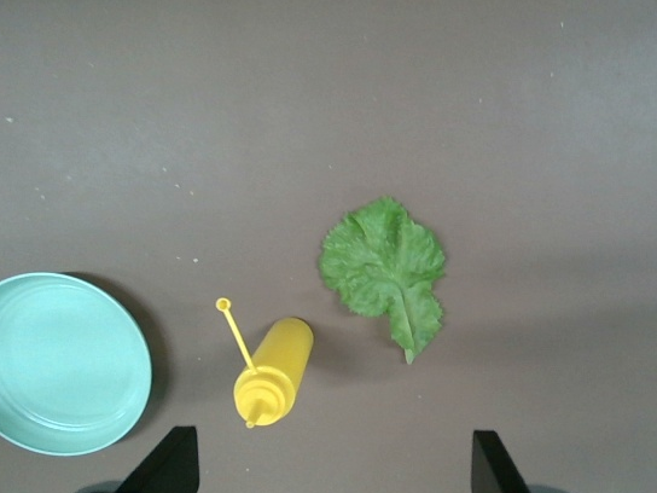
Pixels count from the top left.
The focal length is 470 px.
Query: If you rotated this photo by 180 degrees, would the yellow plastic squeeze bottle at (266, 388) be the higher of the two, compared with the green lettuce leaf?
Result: yes
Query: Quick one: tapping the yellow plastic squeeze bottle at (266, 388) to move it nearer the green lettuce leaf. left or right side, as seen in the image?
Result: left
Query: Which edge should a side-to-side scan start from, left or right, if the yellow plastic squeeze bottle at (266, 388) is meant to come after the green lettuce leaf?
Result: right
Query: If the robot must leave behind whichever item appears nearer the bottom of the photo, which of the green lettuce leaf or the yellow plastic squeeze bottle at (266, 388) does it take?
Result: the green lettuce leaf
